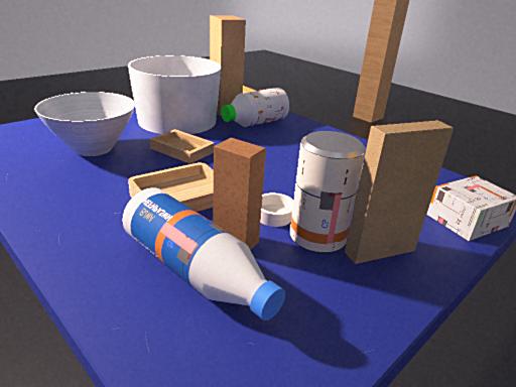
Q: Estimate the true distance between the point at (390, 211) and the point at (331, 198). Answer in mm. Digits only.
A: 64
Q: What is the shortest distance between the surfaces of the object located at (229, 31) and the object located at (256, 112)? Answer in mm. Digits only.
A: 25
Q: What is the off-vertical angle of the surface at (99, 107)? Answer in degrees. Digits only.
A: 28
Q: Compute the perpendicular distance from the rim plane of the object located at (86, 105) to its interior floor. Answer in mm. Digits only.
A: 66
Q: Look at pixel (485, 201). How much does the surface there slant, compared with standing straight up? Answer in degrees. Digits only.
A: 90
